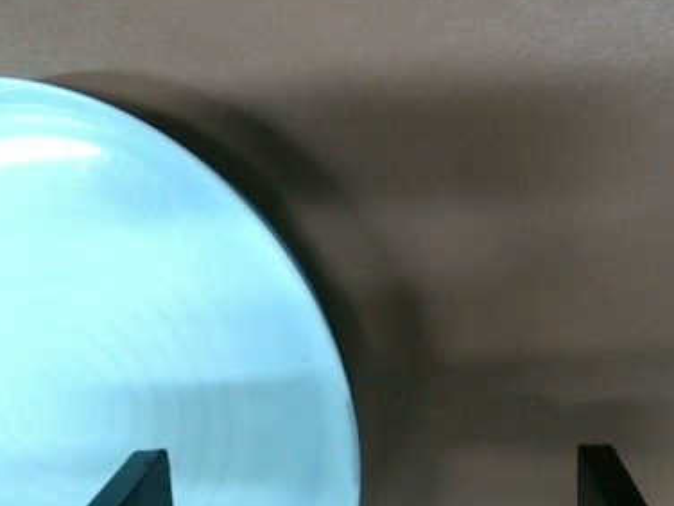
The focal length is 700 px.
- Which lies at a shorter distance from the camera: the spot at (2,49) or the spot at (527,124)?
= spot at (527,124)
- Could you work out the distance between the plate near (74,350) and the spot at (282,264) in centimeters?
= 7.4
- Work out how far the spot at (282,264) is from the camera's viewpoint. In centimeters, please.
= 17.8
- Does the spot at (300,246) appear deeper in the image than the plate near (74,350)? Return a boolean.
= false
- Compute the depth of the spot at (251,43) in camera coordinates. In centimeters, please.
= 17.2
